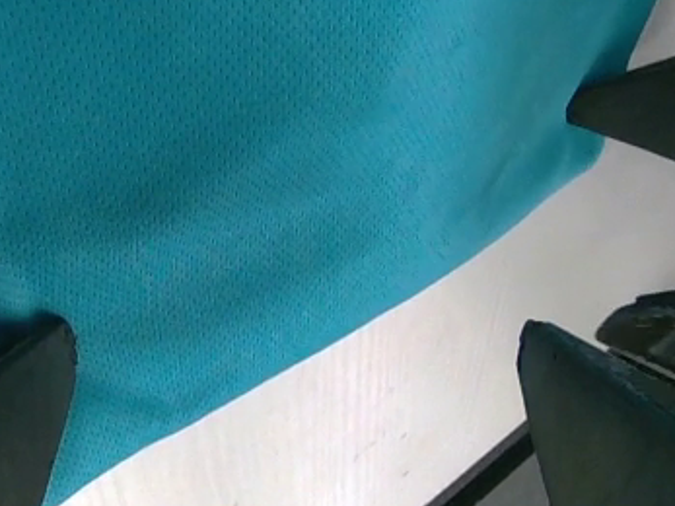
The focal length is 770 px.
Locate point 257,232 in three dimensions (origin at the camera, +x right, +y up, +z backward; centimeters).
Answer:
(-1.8, 0.4, -17.0)

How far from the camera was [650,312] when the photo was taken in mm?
192

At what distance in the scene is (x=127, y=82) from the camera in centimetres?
13.0

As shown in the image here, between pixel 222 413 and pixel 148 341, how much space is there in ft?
0.152

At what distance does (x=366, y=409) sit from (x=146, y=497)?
3.37 inches

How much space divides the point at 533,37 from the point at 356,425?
5.29 inches

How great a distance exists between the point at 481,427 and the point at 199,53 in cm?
25.4

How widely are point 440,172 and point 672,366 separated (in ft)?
0.243

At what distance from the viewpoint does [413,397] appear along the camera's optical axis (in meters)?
0.280

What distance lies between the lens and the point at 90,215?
5.39 inches

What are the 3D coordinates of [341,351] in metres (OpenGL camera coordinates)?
(0.000, -0.029, -0.227)

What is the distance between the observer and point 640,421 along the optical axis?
0.324ft

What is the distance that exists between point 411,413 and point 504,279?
6.0 centimetres

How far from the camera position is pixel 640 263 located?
0.391m

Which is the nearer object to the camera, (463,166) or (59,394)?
(59,394)

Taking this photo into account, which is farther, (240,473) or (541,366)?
(240,473)

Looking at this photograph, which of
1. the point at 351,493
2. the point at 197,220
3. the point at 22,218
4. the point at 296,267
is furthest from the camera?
the point at 351,493

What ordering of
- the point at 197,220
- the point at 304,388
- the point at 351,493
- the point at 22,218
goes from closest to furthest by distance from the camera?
1. the point at 22,218
2. the point at 197,220
3. the point at 304,388
4. the point at 351,493

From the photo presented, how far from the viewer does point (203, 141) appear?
14.6 cm

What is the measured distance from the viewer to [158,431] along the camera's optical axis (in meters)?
0.181

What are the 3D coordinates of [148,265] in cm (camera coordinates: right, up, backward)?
(-3.8, -0.3, -15.2)

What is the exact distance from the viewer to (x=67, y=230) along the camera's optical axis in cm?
13.5
